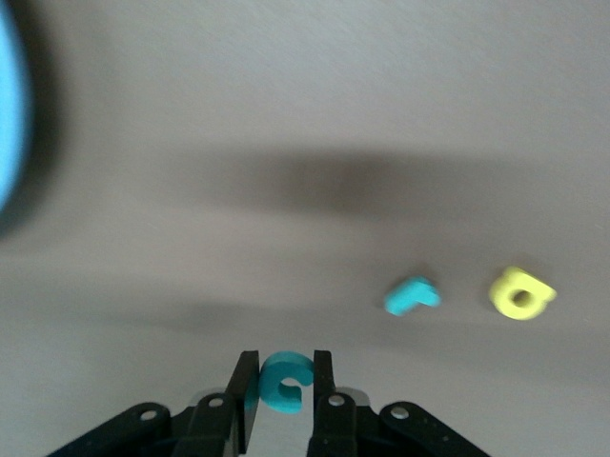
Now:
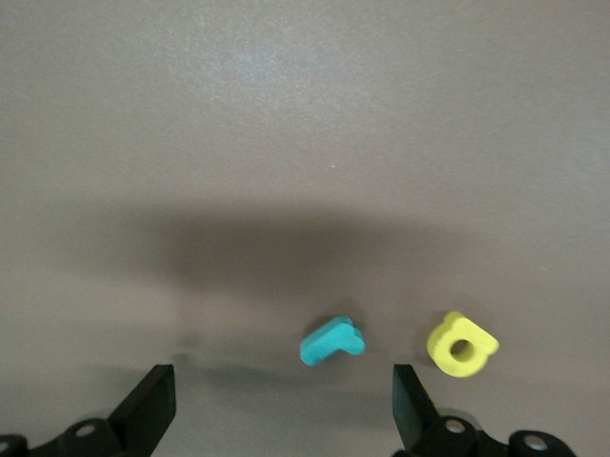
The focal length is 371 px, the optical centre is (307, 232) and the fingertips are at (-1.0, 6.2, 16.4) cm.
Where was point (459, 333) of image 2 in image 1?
[518, 285]
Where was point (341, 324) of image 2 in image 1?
[417, 282]
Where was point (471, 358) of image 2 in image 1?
[530, 304]
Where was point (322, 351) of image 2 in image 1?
[404, 303]
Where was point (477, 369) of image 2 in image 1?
[535, 313]
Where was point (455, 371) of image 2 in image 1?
[515, 315]
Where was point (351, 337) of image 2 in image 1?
[426, 292]
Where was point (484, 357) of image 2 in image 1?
[542, 303]
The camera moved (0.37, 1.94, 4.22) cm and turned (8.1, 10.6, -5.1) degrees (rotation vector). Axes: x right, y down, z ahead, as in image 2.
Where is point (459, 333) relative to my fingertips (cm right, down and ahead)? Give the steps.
In image 1: (518, 285)
Lens distortion: small
With the camera's turn undone = (518, 285) rotated by (-8.1, -10.6, 5.1) degrees = (433, 348)
Parallax in x = 433 - 459 = -26 px
Pixels from centre = 433 - 307 = 126 px
Depth = (focal length · move right - pixels from centre · move ahead) / parallax = (371 · 0.37 - 126 · 4.22) / (-26) = (137.27 - 531.72) / (-26) = -394.45 / (-26) = 15.2 cm
Right of the camera = (x - centre x) · depth / focal length = (459 - 307) · 15.2 / 371 = 6.2 cm
Down from the camera = (y - centre y) · depth / focal length = (333 - 232) · 15.2 / 371 = 4.1 cm
From the fingertips = (right, down, depth) - fingertips = (6.2, 4.1, 15.2) - (-1.0, 6.2, 16.4) = (7.2, -2.1, -1.2) cm
Would the fingertips close on that exact spot? no
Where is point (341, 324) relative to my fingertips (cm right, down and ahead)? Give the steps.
In image 1: (417, 282)
Lens distortion: small
With the camera's turn undone = (417, 282) rotated by (-8.1, -10.6, 5.1) degrees = (341, 341)
Parallax in y = 341 - 324 = 17 px
Pixels from centre = 341 - 232 = 109 px
Depth = (focal length · move down - pixels from centre · move ahead) / parallax = (371 · 1.94 - 109 · 4.22) / 17 = (719.74 - 459.98) / 17 = 259.76 / 17 = 15.3 cm
Right of the camera = (x - centre x) · depth / focal length = (341 - 307) · 15.3 / 371 = 1.4 cm
Down from the camera = (y - centre y) · depth / focal length = (324 - 232) · 15.3 / 371 = 3.8 cm
From the fingertips = (right, down, depth) - fingertips = (1.4, 3.8, 15.3) - (-1.0, 6.2, 16.4) = (2.4, -2.4, -1.1) cm
Would the fingertips close on that exact spot? no
